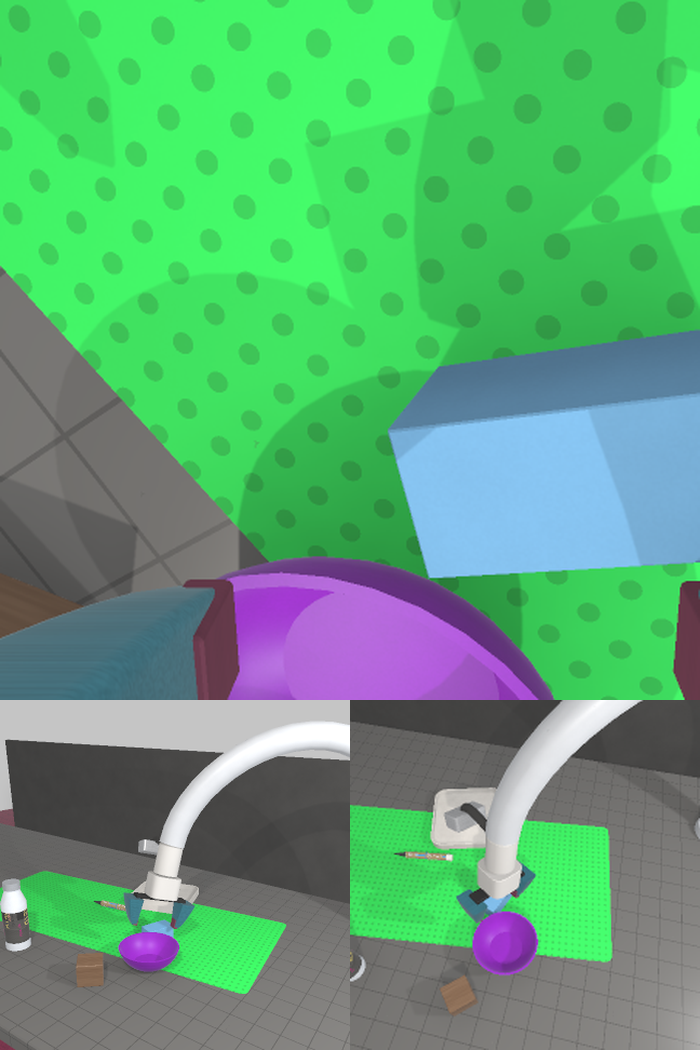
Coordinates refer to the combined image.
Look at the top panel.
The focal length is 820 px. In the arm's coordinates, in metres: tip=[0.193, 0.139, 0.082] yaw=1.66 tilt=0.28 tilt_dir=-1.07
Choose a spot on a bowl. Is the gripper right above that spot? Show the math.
Bowl: pixel (370, 653)
Where the gripper would land: (510, 496)
Offset right in the picture ≈ -0.033 m
Offset up in the picture ≈ -0.046 m
Picture right, in the arm's axes = (cos(yaw), sin(yaw)) = (cos(1.66), sin(1.66)) = (-0.089, 0.996)
Picture up, in the arm's axes = (-sin(yaw), cos(yaw)) = (-0.996, -0.089)
Move = offset right · picture right + offset up · picture up = -0.033 · (-0.089, 0.996) + (-0.046) · (-0.996, -0.089) = (0.049, -0.029) m
Target = tip + move = (0.193, 0.139) + (0.049, -0.029) = (0.242, 0.110) m
Distance to move = √(0.049² + (-0.029)²) = 0.057 m
Lined up (within 0.02 m)? 0.057 ≥ 0.02, so no
